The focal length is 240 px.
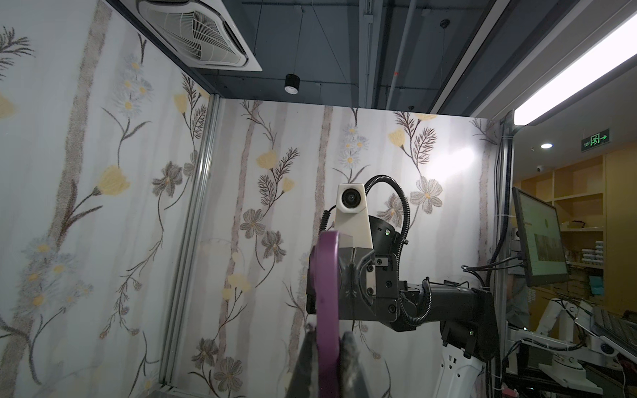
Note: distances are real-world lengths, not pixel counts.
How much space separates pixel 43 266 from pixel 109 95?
37.6cm

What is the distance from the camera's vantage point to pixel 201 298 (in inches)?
34.29

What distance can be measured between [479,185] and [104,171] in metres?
1.057

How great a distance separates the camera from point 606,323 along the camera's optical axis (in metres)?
0.515

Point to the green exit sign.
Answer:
[594, 139]

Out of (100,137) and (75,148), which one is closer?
(75,148)

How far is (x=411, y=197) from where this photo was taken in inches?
31.39

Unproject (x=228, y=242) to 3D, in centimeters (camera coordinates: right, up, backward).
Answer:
(-31.8, -14.6, -88.1)

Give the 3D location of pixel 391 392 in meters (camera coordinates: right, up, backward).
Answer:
(0.230, -0.562, -0.739)

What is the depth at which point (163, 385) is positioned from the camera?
0.827 meters

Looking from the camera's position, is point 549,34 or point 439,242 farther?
point 549,34

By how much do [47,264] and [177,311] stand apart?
0.414m

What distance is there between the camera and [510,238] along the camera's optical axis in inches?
27.55

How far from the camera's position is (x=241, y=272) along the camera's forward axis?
0.860m

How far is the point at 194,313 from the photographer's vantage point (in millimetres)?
869

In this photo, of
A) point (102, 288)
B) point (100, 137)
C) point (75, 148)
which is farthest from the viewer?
point (102, 288)

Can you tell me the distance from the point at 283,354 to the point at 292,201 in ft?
1.560

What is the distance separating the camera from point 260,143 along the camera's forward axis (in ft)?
2.979
